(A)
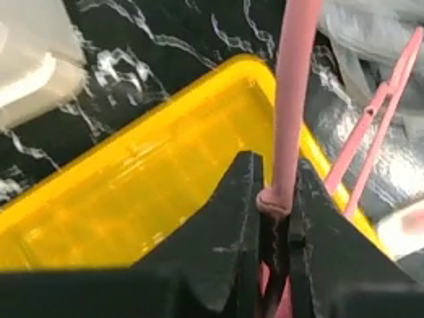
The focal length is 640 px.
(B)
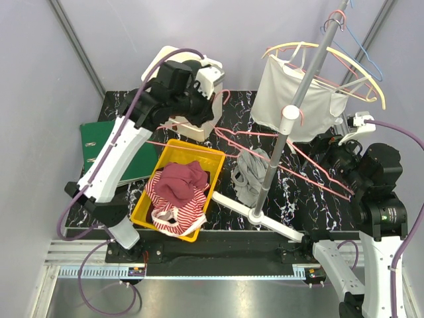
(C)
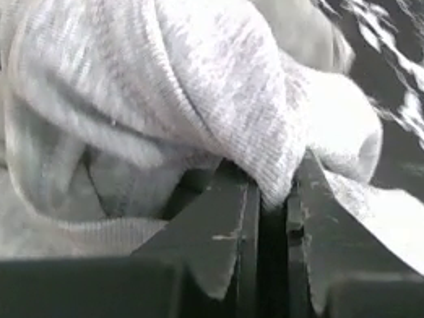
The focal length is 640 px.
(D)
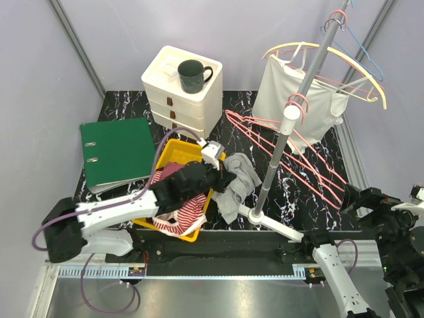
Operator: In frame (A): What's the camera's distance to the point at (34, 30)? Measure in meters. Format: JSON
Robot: {"estimate_m": 0.425}
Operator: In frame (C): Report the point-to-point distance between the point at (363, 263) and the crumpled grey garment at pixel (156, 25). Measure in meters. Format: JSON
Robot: {"estimate_m": 0.053}
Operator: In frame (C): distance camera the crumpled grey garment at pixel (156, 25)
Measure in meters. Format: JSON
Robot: {"estimate_m": 0.107}
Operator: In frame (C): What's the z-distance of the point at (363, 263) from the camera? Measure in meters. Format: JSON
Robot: {"estimate_m": 0.080}
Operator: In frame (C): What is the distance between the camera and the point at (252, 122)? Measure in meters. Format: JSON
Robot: {"estimate_m": 0.101}
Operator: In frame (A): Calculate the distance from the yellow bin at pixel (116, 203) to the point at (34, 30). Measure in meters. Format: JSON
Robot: {"estimate_m": 0.156}
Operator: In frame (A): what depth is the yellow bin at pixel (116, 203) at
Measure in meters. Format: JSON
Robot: {"estimate_m": 0.517}
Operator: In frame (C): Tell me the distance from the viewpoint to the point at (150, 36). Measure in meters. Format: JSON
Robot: {"estimate_m": 0.107}
